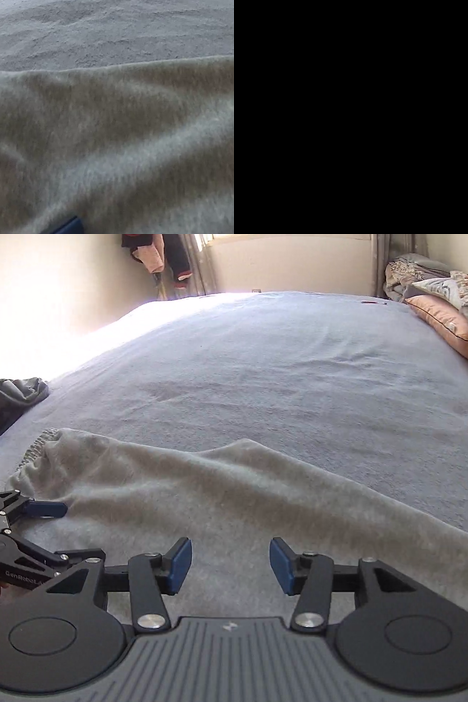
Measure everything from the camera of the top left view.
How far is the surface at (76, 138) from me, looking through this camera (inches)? 7.3 inches
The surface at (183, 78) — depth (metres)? 0.213 metres
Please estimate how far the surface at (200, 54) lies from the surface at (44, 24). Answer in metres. 0.180 metres
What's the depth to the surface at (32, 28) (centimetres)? 33.7 centimetres
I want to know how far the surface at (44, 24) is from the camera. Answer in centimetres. 34.1 centimetres
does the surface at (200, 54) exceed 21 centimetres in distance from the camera Yes
